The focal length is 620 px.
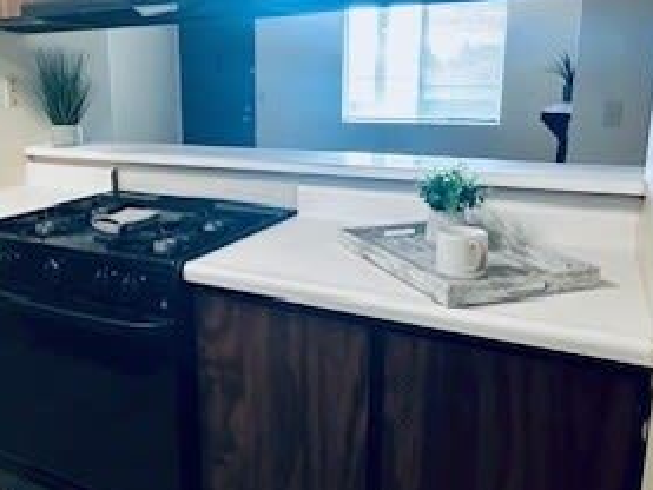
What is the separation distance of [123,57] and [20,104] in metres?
1.73

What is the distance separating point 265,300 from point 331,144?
13.7 ft

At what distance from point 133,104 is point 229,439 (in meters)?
3.25

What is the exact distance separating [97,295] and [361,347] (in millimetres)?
669

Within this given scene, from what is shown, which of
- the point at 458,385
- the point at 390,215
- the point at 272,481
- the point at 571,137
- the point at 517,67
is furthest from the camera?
the point at 517,67

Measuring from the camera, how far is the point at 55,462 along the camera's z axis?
1.71 m

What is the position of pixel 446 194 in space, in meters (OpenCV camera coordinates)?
(0.26, -0.12, 1.41)

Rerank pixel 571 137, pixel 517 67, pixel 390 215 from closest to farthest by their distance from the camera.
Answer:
pixel 390 215, pixel 571 137, pixel 517 67

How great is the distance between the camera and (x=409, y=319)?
1.18 meters

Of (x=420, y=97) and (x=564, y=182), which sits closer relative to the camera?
(x=564, y=182)

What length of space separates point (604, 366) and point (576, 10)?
4.11 m

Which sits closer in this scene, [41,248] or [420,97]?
[41,248]

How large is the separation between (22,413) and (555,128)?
135 inches

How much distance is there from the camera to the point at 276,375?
1353mm

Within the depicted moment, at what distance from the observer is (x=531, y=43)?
4680 mm

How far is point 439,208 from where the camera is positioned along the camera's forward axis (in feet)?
4.65

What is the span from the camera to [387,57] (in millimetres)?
5157

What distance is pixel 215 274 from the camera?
4.42ft

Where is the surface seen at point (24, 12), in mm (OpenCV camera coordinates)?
(-968, -744, 1826)

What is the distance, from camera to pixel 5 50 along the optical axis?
2260 millimetres

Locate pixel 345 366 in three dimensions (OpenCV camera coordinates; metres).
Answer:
(0.03, 0.24, 1.28)

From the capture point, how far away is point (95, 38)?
2.64 m

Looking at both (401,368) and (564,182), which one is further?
(564,182)
